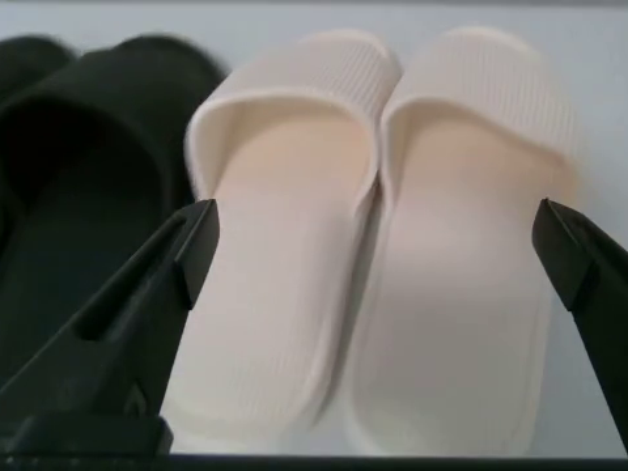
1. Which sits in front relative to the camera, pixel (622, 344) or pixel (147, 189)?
Pixel (622, 344).
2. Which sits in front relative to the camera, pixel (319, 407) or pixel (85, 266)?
Pixel (319, 407).
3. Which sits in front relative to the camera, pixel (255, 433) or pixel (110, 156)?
Pixel (255, 433).
